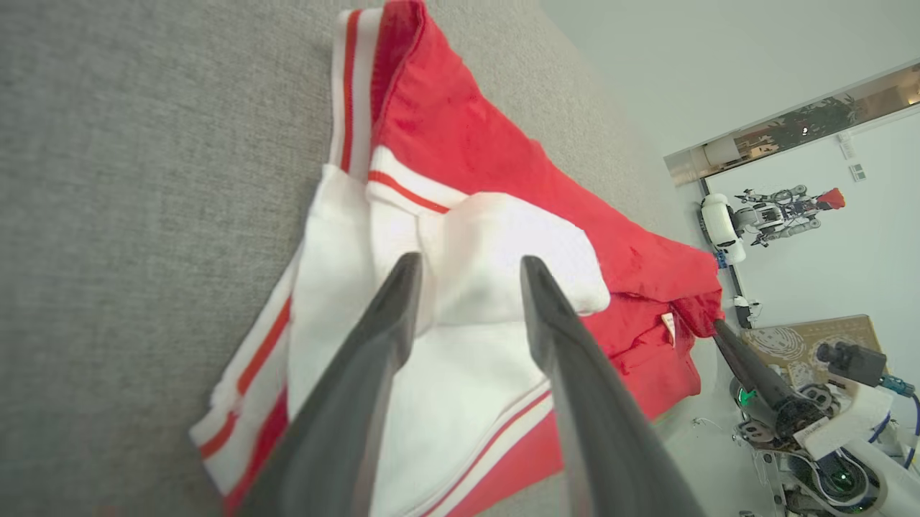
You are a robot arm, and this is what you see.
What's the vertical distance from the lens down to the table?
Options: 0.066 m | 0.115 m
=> 0.115 m
